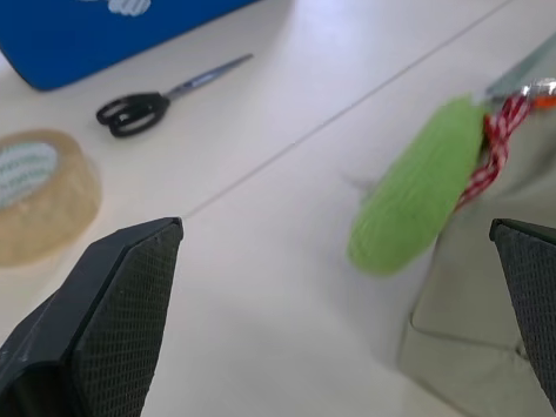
How far off is point 337,152 from whoever took this picture?
Answer:
~35.8 cm.
At what distance from the camera does point 92,349 appear?
Answer:
~6.2 cm.
What is the distance between the camera and point 476,26?
Answer:
~46.1 cm.
Estimate the real-world distance between point 489,141 and point 337,152.
Answer:
~22.4 cm.
How much extra distance from the camera does point 386,100 have compared with point 383,355?
Answer:
~15.8 cm.
Say whether point 382,402 is located less than 32 cm from the camera that shot this. True or false?
Answer:
True.
